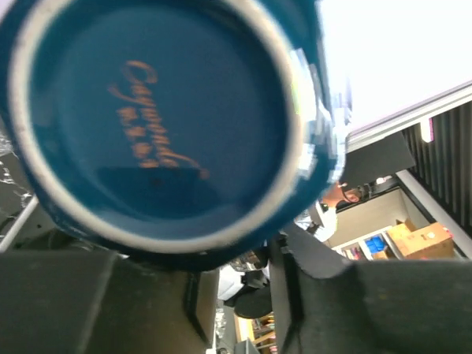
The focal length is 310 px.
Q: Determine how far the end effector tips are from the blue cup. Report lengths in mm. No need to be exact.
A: 83
